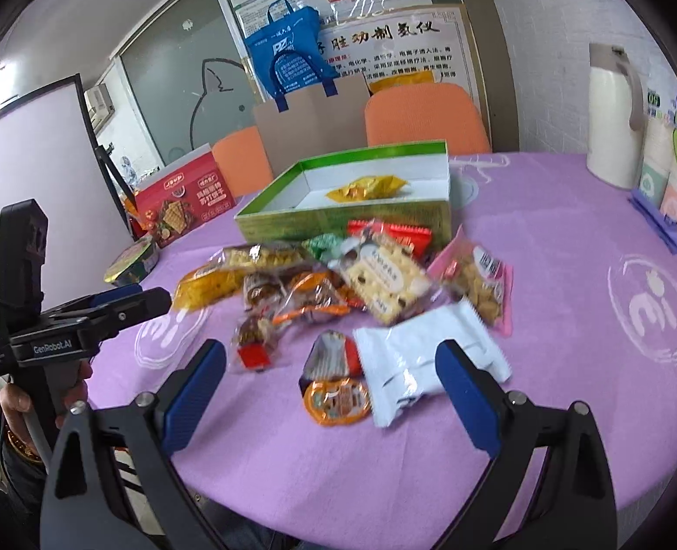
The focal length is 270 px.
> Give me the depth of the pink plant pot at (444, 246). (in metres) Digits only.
Not in frame.
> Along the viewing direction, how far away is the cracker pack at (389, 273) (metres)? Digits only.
0.21
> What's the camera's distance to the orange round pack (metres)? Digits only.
0.16
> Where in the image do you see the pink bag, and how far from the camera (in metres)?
(480, 282), 0.17m
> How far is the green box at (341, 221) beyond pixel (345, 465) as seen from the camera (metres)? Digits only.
0.13
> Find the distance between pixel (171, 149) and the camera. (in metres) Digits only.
1.18
